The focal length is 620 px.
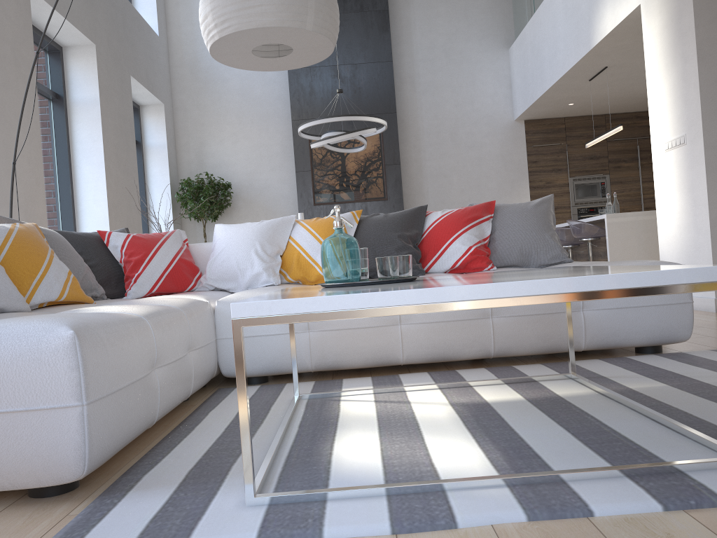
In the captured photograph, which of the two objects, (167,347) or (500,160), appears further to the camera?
(500,160)

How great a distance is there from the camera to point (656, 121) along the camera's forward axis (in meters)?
5.01

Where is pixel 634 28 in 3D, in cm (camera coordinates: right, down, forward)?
(252, -220, 569)

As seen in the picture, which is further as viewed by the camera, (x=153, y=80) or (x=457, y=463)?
(x=153, y=80)

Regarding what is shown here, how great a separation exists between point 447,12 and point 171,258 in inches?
285

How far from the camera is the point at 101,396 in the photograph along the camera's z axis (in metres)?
1.50

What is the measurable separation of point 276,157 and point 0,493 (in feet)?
25.9

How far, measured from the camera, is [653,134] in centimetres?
507

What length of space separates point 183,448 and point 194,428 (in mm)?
240

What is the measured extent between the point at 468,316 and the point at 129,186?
213 inches

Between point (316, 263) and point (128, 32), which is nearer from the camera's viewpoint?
point (316, 263)

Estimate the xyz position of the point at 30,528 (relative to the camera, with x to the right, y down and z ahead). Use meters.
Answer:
(-0.70, 0.55, 1.32)

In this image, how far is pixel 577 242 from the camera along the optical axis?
272 inches

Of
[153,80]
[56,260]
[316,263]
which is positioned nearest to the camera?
[56,260]

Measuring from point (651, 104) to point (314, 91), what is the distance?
196 inches

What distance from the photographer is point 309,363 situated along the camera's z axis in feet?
9.14

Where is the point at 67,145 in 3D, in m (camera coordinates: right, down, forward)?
(-2.97, -1.26, 6.33)

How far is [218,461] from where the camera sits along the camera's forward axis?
1.66 m

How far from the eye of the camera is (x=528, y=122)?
9177 millimetres

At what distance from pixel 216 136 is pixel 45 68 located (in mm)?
3085

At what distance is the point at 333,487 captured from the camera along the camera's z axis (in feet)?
4.57

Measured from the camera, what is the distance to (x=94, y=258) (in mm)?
3325

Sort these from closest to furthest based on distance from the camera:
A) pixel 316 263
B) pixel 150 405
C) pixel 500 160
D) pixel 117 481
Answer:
1. pixel 117 481
2. pixel 150 405
3. pixel 316 263
4. pixel 500 160
